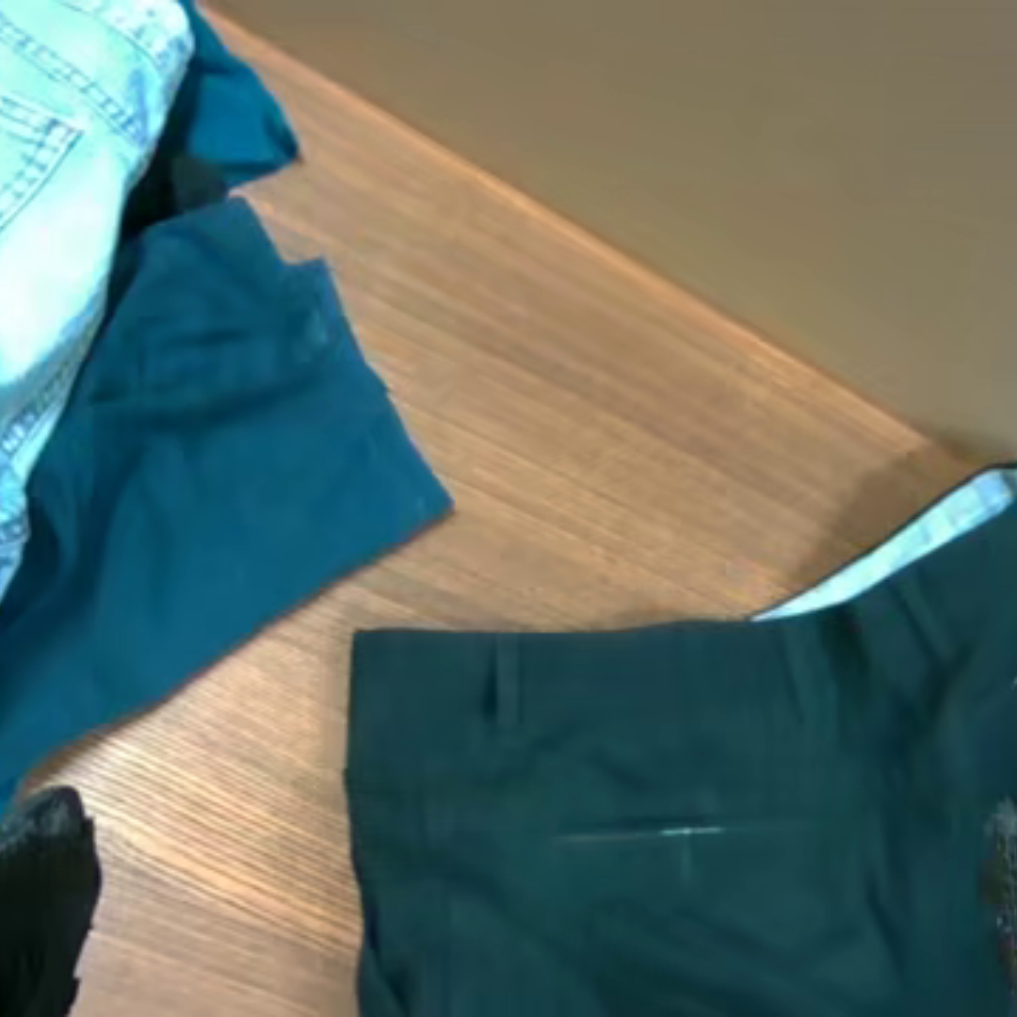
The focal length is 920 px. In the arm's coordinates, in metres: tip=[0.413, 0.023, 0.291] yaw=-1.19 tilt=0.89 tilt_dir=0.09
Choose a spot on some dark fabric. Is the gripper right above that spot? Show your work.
Dark fabric: at (235, 478)
Going straight down, the gripper lands at: (286, 862)
Offset right in the image ≈ -0.039 m
Offset up in the image ≈ 0.153 m
Image right, in the arm's axes = (cos(yaw), sin(yaw)) = (cos(-1.19), sin(-1.19)) = (0.372, -0.928)
Image up, in the arm's axes = (-sin(yaw), cos(yaw)) = (0.928, 0.372)
Move = offset right · image right + offset up · image up = -0.039 · (0.372, -0.928) + 0.153 · (0.928, 0.372) = (0.127, 0.093) m
New position = tip + move = (0.413, 0.023) + (0.127, 0.093) = (0.540, 0.116) m
Distance to move = √(0.127² + 0.093²) = 0.157 m
Lined up (within 0.02 m)? 0.157 ≥ 0.02, so no
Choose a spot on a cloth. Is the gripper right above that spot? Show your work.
Cloth: at (673, 806)
Going straight down, the gripper lands at: (286, 862)
Offset right in the image ≈ 0.167 m
Offset up in the image ≈ 0.026 m
Image right, in the arm's axes = (cos(yaw), sin(yaw)) = (cos(-1.19), sin(-1.19)) = (0.372, -0.928)
Image up, in the arm's axes = (-sin(yaw), cos(yaw)) = (0.928, 0.372)
Move = offset right · image right + offset up · image up = 0.167 · (0.372, -0.928) + 0.026 · (0.928, 0.372) = (0.086, -0.145) m
New position = tip + move = (0.413, 0.023) + (0.086, -0.145) = (0.499, -0.122) m
Distance to move = √(0.086² + (-0.145)²) = 0.169 m
Lined up (within 0.02 m)? 0.169 ≥ 0.02, so no
